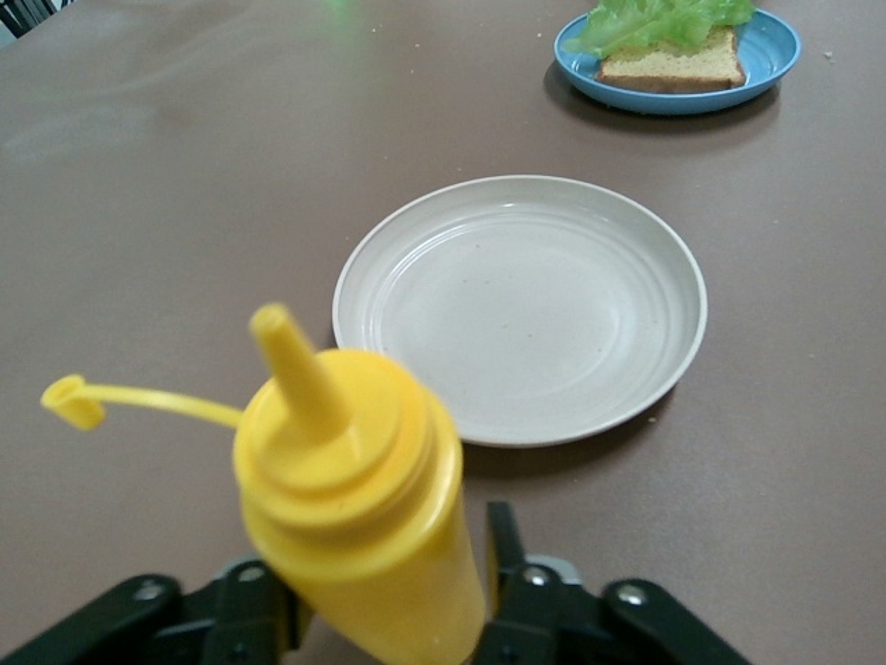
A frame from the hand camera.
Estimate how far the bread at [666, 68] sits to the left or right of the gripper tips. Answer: Right by 194 mm.
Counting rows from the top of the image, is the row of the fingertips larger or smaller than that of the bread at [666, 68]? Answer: Larger.
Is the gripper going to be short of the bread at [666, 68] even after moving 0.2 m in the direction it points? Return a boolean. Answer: True
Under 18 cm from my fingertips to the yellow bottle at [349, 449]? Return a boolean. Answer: True
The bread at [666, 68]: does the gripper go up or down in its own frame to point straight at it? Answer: Up.
